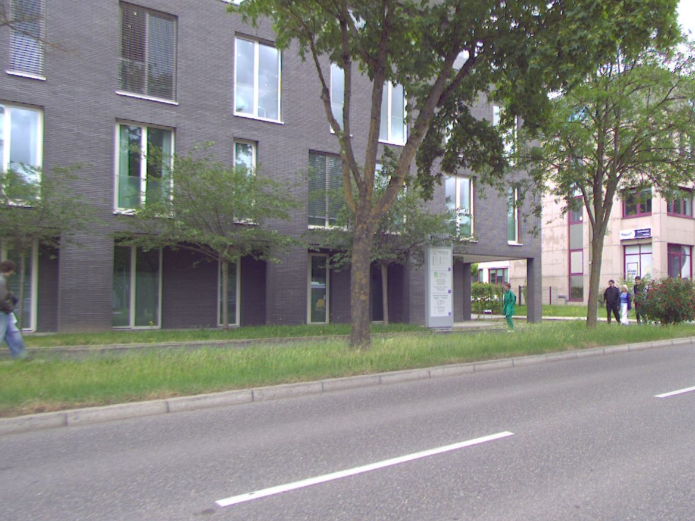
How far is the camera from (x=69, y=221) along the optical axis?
14.9 meters

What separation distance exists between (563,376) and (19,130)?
19962 mm

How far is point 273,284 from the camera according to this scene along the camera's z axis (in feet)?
66.8

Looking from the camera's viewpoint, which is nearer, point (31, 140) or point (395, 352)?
point (395, 352)

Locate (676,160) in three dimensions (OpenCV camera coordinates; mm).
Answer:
(8897, -2617, 15265)

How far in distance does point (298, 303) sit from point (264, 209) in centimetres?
473

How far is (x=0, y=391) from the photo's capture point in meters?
6.95

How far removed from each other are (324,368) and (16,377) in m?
4.05

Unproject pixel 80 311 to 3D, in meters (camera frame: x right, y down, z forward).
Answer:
(-7.49, 1.40, 17.56)

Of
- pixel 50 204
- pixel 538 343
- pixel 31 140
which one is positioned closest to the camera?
pixel 538 343

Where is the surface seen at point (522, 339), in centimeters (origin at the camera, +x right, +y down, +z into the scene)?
(378, 164, 1238)

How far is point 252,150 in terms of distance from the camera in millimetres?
20449

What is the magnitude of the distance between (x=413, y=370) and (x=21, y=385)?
16.7 ft

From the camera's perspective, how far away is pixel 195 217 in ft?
54.9

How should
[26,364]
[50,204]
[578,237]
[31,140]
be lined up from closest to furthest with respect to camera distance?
[26,364] < [50,204] < [31,140] < [578,237]

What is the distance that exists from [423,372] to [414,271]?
14.3 meters

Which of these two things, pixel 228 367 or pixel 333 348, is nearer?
pixel 228 367

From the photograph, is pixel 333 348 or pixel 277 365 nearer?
pixel 277 365

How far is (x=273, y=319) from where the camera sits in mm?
20283

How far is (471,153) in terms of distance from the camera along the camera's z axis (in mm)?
14218

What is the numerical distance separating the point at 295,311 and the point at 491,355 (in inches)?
443

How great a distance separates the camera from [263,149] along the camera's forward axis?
2045cm

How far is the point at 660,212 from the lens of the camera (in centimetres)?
3181
